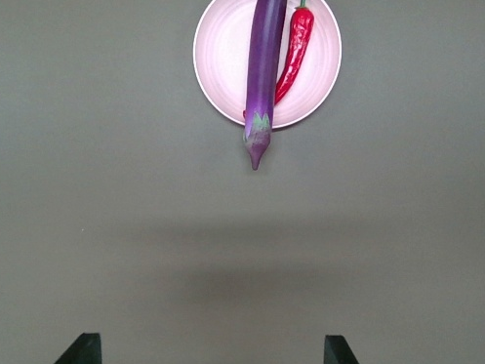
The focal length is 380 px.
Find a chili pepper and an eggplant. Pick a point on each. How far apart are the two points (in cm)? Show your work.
Chili pepper: pixel (301, 24), depth: about 48.6 cm
Eggplant: pixel (268, 19), depth: about 45.6 cm
Offset across the image: about 4.5 cm
Depth offset = 48.6 - 45.6 = 3.0 cm
Straight-line distance = sqrt(offset across the image^2 + depth offset^2) = sqrt(4.5^2 + 3.0^2) = 5.4 cm
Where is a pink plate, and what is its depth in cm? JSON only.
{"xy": [222, 31], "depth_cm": 51.7}
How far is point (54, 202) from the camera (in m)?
0.57
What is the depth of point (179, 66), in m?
0.53
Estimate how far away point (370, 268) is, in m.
0.56
